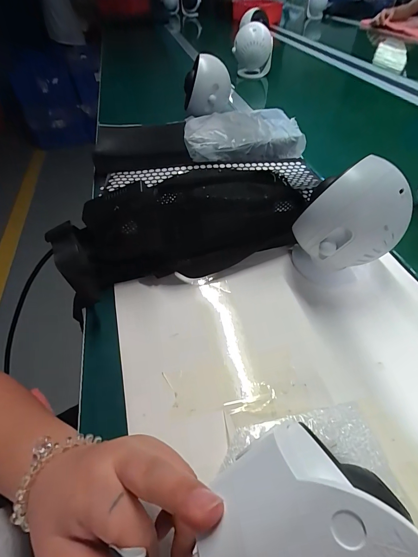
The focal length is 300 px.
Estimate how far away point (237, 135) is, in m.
0.534
